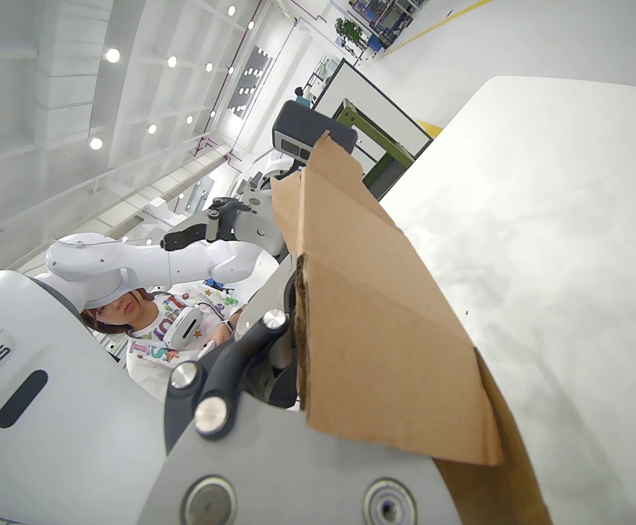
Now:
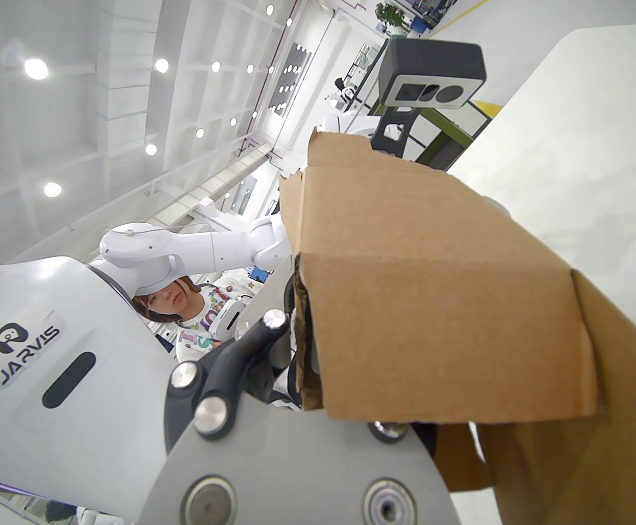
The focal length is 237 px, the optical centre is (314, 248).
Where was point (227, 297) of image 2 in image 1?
[183, 305]
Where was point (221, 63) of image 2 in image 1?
[178, 58]
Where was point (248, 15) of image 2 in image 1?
[208, 13]
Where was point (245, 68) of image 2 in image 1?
[203, 66]
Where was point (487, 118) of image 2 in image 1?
[429, 139]
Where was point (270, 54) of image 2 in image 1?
[230, 55]
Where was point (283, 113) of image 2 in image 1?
[243, 114]
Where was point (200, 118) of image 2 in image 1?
[153, 113]
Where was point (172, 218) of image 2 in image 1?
[118, 219]
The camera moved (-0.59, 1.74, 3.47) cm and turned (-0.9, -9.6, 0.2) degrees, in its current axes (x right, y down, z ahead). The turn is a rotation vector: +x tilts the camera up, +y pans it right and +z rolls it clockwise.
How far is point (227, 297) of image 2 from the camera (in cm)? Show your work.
Same point in image 1: (183, 305)
Lens distortion: small
Without the rotation = (183, 305) rotated by (0.9, 9.6, -0.2) degrees = (231, 297)
Disparity in x = 231 - 227 = 4 px, too small to triangulate
Estimated depth ≈ 86.7 cm
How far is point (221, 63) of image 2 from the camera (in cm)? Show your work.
Same point in image 1: (178, 58)
Lens distortion: too large to triangulate
Estimated depth ≈ 450.7 cm
